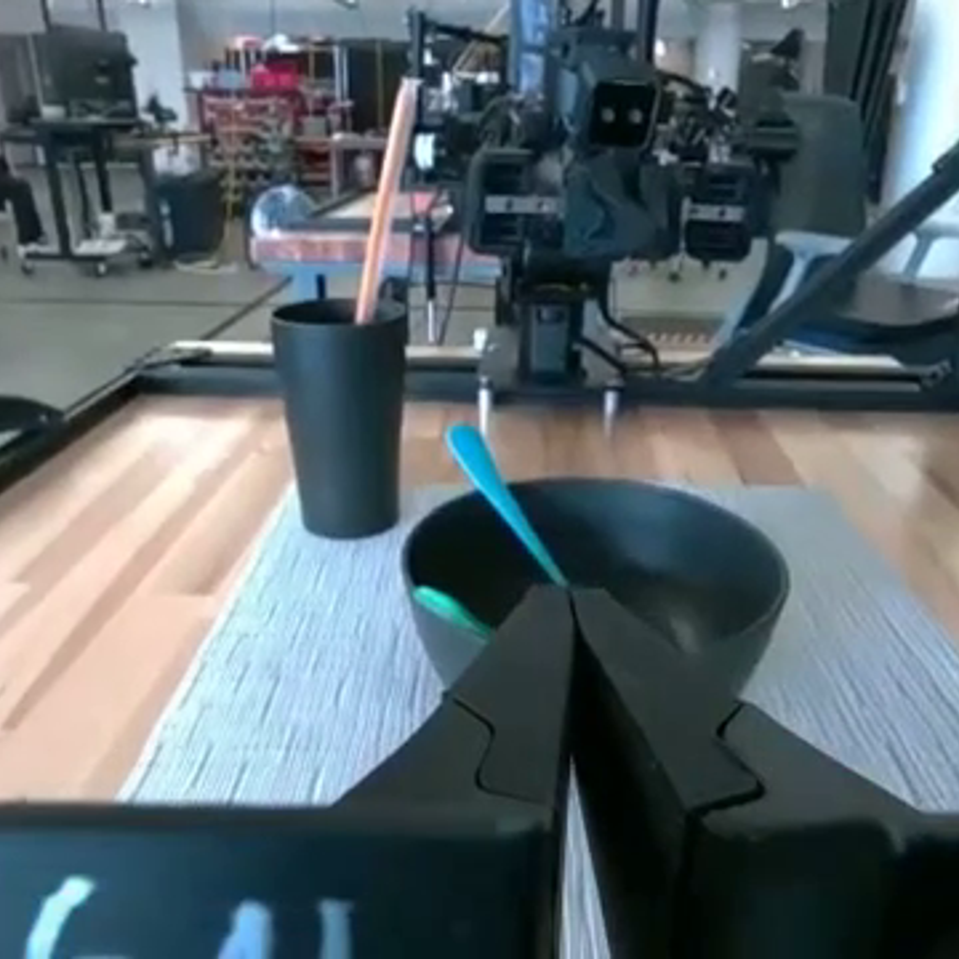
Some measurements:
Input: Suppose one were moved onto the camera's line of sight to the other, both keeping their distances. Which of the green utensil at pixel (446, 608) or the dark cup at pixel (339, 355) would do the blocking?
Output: The green utensil.
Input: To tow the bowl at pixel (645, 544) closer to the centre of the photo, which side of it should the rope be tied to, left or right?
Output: Left.
